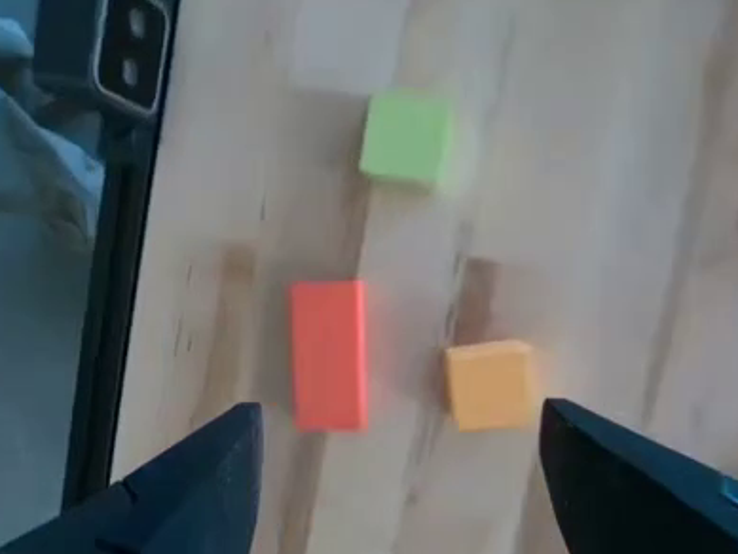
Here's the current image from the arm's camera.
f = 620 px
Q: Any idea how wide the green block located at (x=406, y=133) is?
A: Close to 0.032 metres.
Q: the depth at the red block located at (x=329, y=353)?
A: Looks like 0.249 metres.
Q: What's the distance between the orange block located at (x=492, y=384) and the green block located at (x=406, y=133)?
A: Estimated: 0.098 metres.
